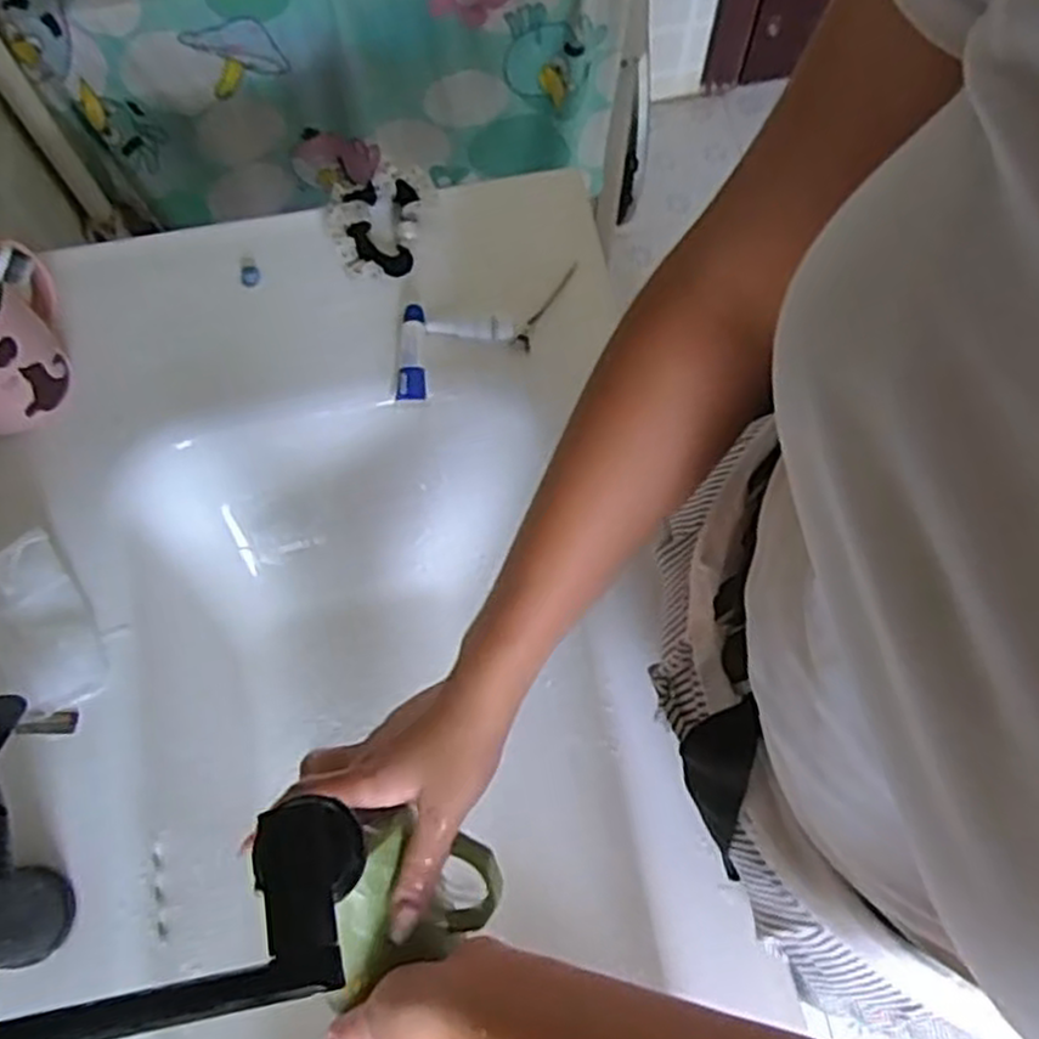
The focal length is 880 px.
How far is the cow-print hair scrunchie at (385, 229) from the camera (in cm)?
63.4
